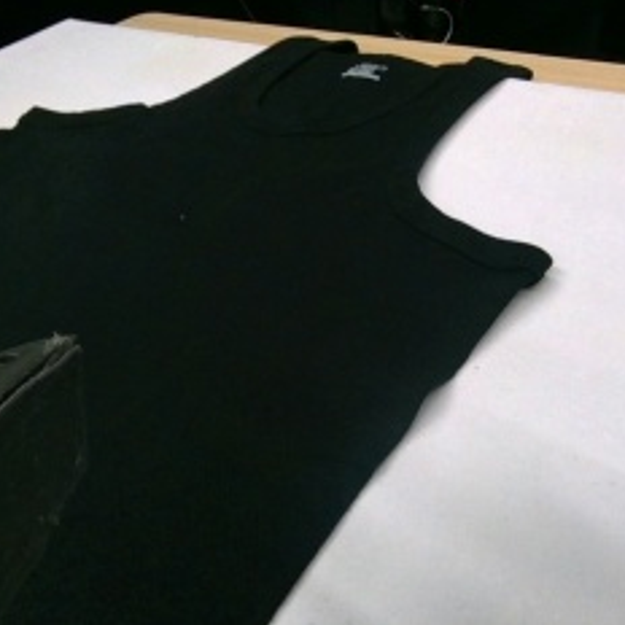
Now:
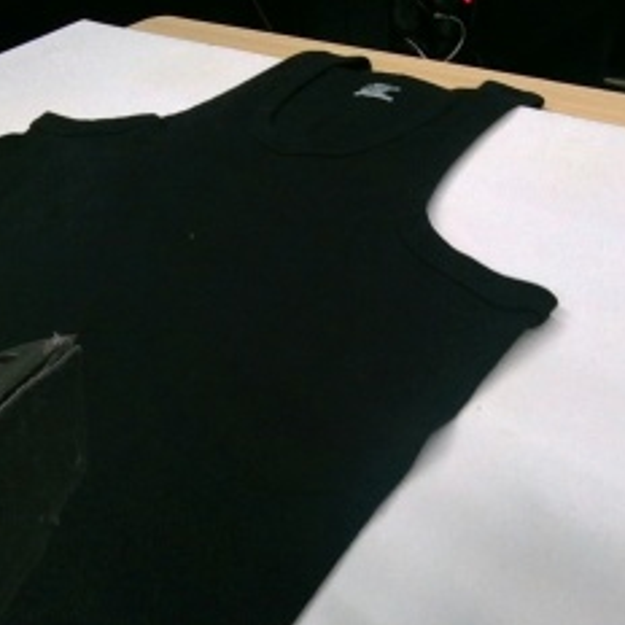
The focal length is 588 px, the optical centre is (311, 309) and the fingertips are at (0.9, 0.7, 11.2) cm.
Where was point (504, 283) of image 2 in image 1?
[496, 245]
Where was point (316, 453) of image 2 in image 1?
[312, 420]
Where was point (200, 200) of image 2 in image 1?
[190, 183]
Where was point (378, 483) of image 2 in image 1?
[376, 445]
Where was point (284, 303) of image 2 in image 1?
[277, 277]
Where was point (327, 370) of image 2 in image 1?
[322, 338]
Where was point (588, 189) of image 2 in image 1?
[580, 152]
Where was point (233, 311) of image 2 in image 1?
[225, 287]
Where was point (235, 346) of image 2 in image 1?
[229, 321]
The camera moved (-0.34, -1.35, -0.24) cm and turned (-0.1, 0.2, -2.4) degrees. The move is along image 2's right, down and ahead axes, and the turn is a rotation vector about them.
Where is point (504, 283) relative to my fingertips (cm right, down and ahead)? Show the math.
In image 1: (496, 245)
Lens distortion: small
With the camera's turn undone = (496, 245) rotated by (0.1, -0.2, 2.4) degrees = (496, 252)
Shift in y = 252 - 283 = -31 px
Pixels from centre = 252 - 309 = -57 px
Depth = (focal length * move down - pixels from centre * move ahead) / shift = (588 * (-1.35) - (-57) * (-0.24)) / (-31) = (-793.8 - 13.68) / (-31) = -807.48 / (-31) = 26.0 cm
Right of the camera = (x - centre x) * depth / focal length = (504 - 311) * 26.0 / 588 = 8.5 cm
Down from the camera = (y - centre y) * depth / focal length = (283 - 309) * 26.0 / 588 = -1.1 cm
Offset = (right, down, depth) - fingertips = (8.5, -1.1, 26.0) - (0.9, 0.7, 11.2) = (7.6, -1.8, 14.8) cm
Is that point where the fingertips would close? no
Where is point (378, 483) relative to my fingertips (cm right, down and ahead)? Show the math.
In image 1: (376, 445)
Lens distortion: small
With the camera's turn undone = (376, 445) rotated by (0.1, -0.2, 2.4) degrees = (368, 446)
Shift in y = 446 - 483 = -37 px
Pixels from centre = 446 - 309 = 137 px
Depth = (focal length * move down - pixels from centre * move ahead) / shift = (588 * (-1.35) - 137 * (-0.24)) / (-37) = (-793.8 - (-32.88)) / (-37) = -760.92 / (-37) = 20.6 cm
Right of the camera = (x - centre x) * depth / focal length = (378 - 311) * 20.6 / 588 = 2.3 cm
Down from the camera = (y - centre y) * depth / focal length = (483 - 309) * 20.6 / 588 = 6.1 cm
Offset = (right, down, depth) - fingertips = (2.3, 6.1, 20.6) - (0.9, 0.7, 11.2) = (1.4, 5.4, 9.4) cm
Is that point where the fingertips would close? no
